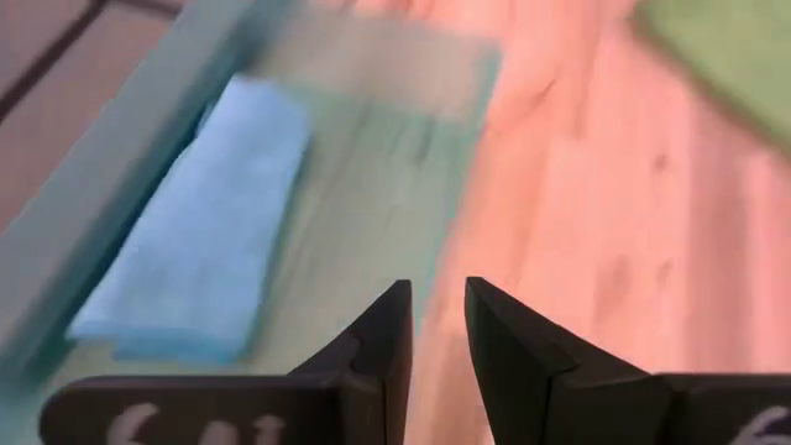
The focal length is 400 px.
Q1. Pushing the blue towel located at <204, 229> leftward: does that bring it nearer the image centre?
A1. no

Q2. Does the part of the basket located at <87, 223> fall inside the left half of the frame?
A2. yes

